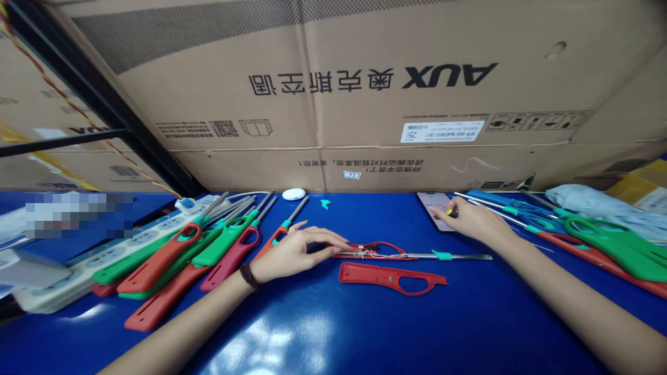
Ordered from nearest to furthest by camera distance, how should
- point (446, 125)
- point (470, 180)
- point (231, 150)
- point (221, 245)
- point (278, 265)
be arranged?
1. point (278, 265)
2. point (221, 245)
3. point (446, 125)
4. point (231, 150)
5. point (470, 180)

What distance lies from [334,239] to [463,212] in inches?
9.14

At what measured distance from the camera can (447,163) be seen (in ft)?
1.271

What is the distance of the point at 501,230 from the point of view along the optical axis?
245 mm

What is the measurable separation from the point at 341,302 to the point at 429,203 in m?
0.316

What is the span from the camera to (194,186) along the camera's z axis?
1.558ft

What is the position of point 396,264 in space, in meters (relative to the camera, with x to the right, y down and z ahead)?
(0.091, 0.162, 0.264)

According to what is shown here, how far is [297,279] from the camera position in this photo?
0.832 ft

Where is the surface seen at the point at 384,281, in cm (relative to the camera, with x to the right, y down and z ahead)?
(6.5, 18.0, 24.2)

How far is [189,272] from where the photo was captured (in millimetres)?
257

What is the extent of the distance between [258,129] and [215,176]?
0.238m

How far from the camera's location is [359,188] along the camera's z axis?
0.456 m

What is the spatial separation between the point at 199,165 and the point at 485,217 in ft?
2.056

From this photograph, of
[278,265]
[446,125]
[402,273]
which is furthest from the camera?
[446,125]

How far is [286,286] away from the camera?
24.7 cm

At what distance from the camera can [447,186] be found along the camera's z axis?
1.462ft

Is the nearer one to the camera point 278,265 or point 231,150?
point 278,265

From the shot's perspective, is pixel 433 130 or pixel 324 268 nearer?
pixel 324 268

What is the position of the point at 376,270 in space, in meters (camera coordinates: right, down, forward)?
(0.057, 0.168, 0.256)

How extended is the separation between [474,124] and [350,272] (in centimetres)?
40.7

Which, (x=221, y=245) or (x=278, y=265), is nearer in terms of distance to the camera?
(x=278, y=265)

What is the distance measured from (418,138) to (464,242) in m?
0.276

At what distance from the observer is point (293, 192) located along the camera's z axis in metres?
0.445
